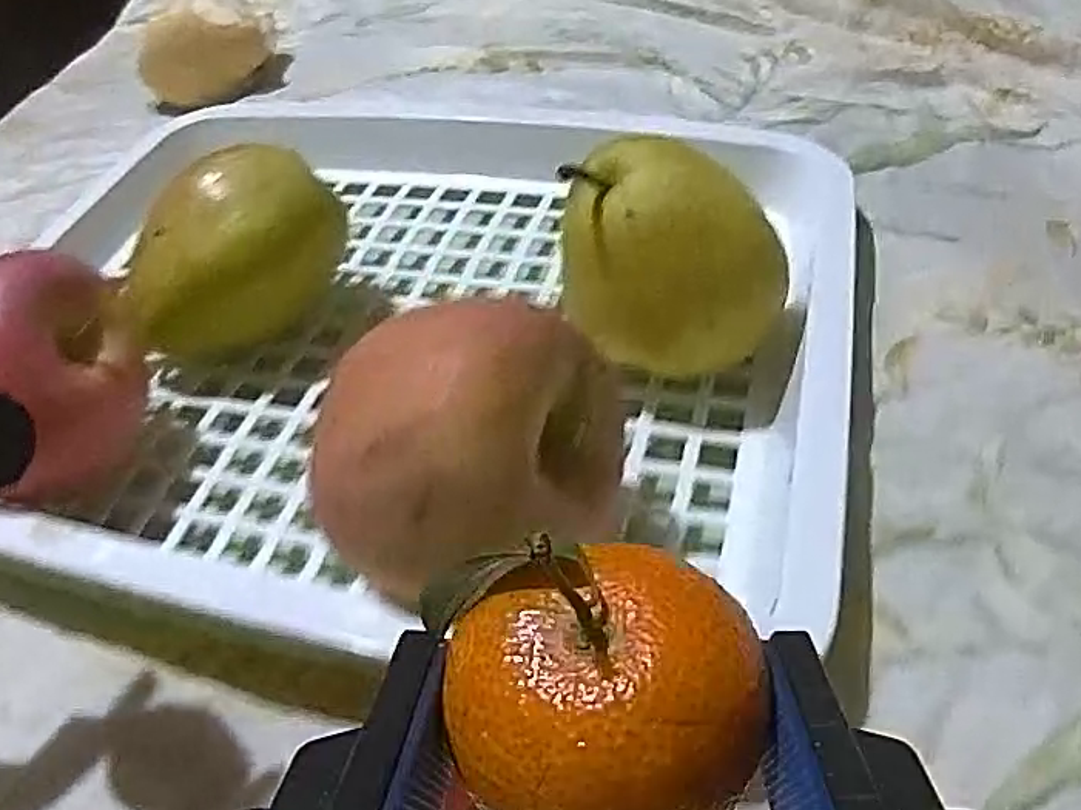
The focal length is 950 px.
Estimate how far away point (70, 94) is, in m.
0.552
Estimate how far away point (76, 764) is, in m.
0.208
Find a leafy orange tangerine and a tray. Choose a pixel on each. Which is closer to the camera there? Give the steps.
Leafy orange tangerine: at (602, 718), depth ≈ 9.5 cm
Tray: at (827, 371), depth ≈ 26.6 cm
Comparison: 9.5 < 26.6
Closer: leafy orange tangerine
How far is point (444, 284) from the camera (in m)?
0.341
